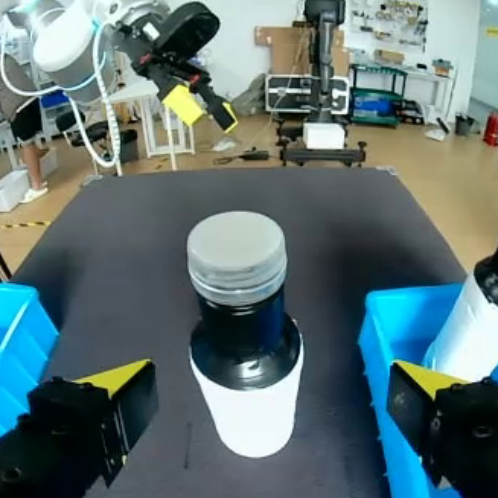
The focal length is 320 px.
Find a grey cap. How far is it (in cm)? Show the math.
Location: (235, 249)
Opposite edges: (188, 258), (285, 258)
Span in the image = 285 − 188 = 97 px
Real span ≈ 3.8 cm
Depth = focal length × real span / span in the image = 320 × 3.8 / 97 = 12.5 cm
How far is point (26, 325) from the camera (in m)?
0.238
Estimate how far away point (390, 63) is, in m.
3.536
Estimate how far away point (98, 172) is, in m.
2.391
